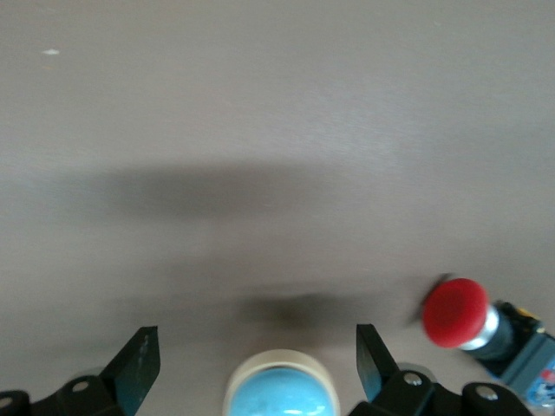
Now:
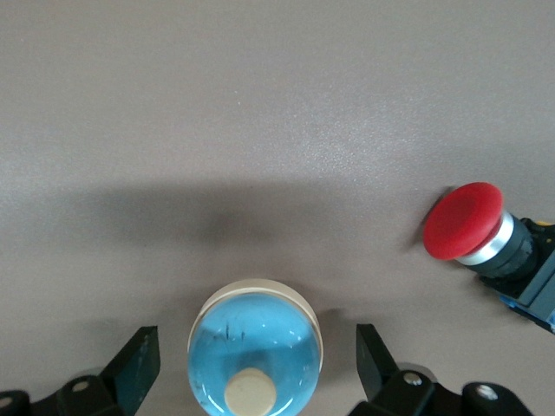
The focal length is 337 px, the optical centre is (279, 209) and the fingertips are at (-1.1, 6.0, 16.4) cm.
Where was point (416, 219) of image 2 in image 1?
[416, 299]
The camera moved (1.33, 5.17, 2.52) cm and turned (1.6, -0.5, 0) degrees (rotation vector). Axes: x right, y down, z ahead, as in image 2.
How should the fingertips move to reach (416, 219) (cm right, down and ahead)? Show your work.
Same point in image 1: (416, 299)
Lens distortion: small
Corrected for the turn = (416, 299) rotated by (-1.6, 0.5, 0) degrees = (421, 310)
Shift in y = 310 - 219 = 91 px
Pixels from centre = 310 - 209 = 101 px
Depth = (focal length * move down - pixels from centre * move ahead) / shift = (337 * 5.17 - 101 * 2.52) / 91 = (1742.29 - 254.52) / 91 = 1487.77 / 91 = 16.3 cm
Right of the camera = (x - centre x) * depth / focal length = (416 - 279) * 16.3 / 337 = 6.6 cm
Down from the camera = (y - centre y) * depth / focal length = (219 - 209) * 16.3 / 337 = 0.5 cm
From the fingertips = (right, down, depth) - fingertips = (6.6, 0.5, 16.3) - (-1.1, 6.0, 16.4) = (7.7, -5.5, -0.1) cm
Between the fingers? no
